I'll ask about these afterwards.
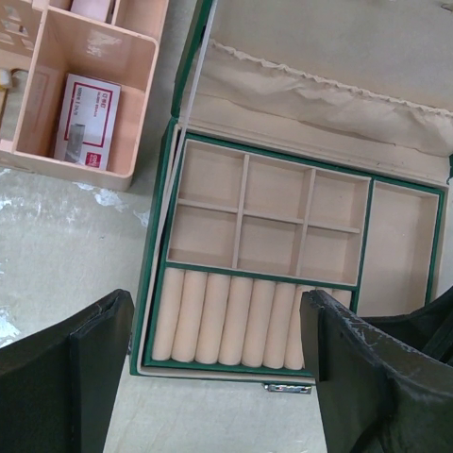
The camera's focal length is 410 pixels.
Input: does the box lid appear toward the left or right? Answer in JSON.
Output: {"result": "right"}
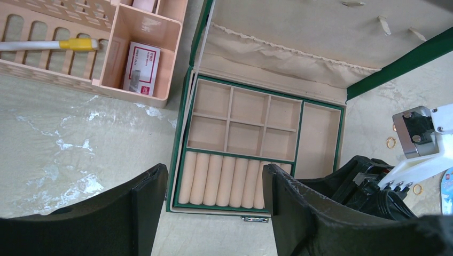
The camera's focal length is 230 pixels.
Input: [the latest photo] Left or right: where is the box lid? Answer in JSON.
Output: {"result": "right"}
